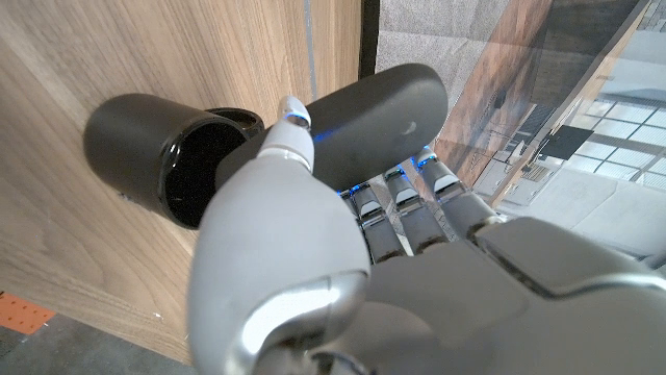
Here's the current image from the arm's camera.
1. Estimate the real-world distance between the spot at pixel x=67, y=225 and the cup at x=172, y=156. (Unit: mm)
about 134 millimetres
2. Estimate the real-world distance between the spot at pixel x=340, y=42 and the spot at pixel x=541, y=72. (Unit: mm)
about 419 millimetres
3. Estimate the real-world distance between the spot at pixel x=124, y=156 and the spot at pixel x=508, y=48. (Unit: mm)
about 637 millimetres
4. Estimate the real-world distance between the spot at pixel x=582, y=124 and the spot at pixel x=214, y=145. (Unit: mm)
about 698 millimetres
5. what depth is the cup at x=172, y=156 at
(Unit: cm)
about 16 centimetres
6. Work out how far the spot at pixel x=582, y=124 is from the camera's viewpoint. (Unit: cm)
about 49 centimetres
